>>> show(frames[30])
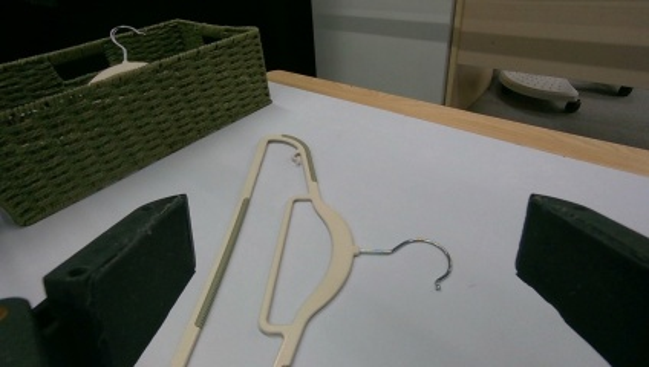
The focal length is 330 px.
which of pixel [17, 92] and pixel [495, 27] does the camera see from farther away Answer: Pixel [495, 27].
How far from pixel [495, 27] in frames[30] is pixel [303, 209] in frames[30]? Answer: Around 131.7cm.
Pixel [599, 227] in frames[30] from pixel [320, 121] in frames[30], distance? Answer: Around 44.8cm.
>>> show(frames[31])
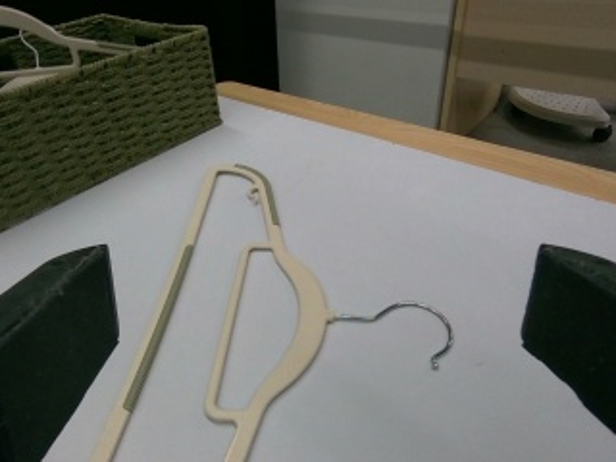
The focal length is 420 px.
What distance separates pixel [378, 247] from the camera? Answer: Around 34.6cm.
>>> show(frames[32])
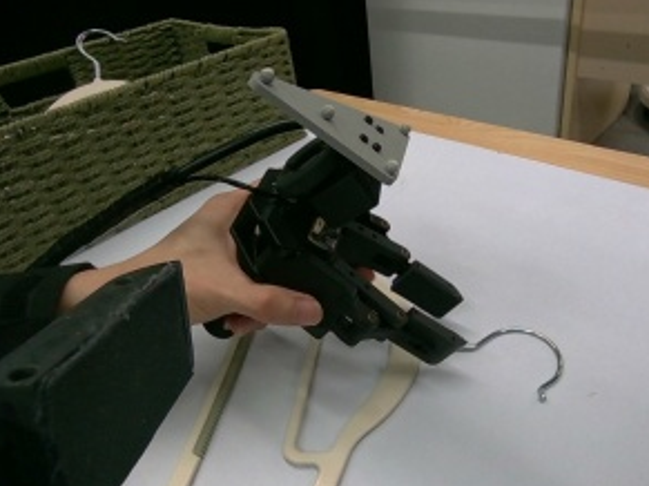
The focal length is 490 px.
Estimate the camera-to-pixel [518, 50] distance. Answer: Around 143.4cm.
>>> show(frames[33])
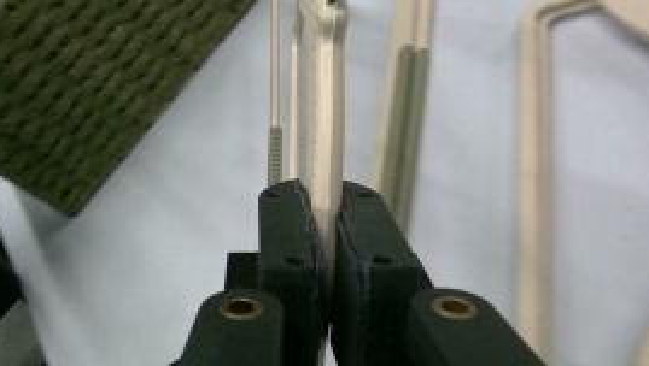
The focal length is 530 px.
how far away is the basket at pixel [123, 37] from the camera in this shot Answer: Around 32.4cm.
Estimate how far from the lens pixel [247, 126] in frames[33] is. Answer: Around 29.3cm.
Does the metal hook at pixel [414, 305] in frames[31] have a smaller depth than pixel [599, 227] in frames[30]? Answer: Nope.
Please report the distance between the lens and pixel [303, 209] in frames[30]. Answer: Around 34.8cm.
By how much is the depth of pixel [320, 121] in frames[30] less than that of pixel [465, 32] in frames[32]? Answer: 103.4cm.
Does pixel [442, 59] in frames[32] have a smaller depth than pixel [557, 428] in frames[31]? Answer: Nope.
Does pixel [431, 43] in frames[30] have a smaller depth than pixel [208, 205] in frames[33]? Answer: Nope.
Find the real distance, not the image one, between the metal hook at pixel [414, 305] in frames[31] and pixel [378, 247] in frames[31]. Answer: Around 6.5cm.
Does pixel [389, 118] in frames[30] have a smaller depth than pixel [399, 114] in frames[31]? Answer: Yep.
